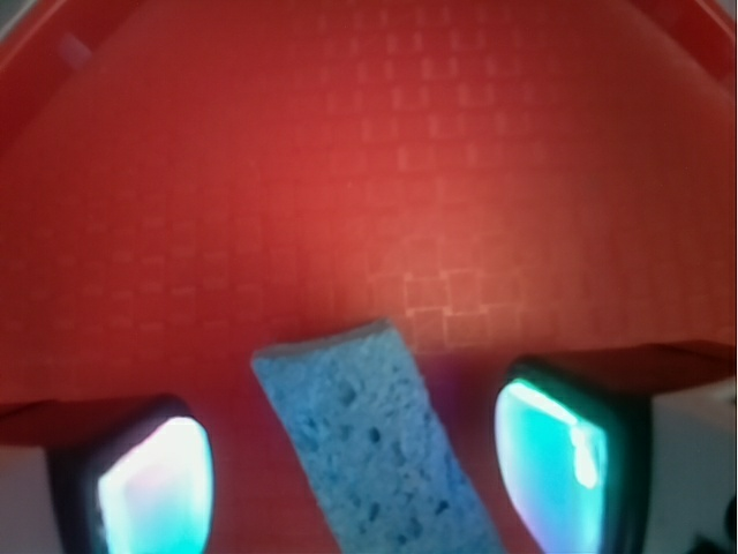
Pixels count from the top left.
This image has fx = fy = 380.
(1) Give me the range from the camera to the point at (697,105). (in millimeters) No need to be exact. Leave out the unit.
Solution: 94
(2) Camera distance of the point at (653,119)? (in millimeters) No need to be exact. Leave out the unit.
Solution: 94
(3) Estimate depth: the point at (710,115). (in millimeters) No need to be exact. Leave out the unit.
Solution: 93
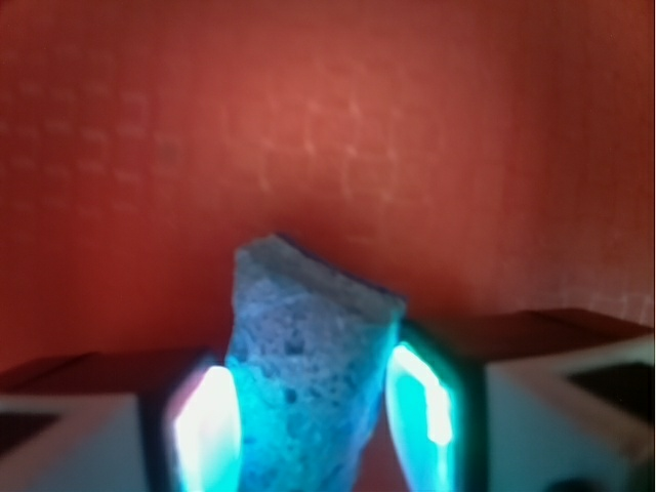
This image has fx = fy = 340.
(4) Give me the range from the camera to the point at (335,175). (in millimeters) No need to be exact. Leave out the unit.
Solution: 66
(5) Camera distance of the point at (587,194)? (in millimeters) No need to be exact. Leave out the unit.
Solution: 69
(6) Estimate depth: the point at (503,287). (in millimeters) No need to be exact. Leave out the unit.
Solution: 71
